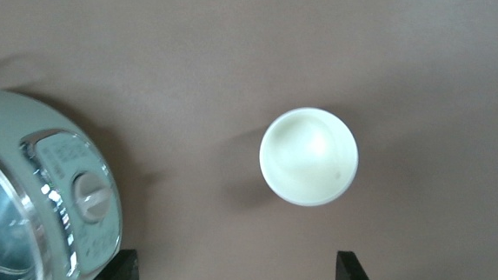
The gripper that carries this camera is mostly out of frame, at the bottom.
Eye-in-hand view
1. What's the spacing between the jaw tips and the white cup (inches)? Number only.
6.4
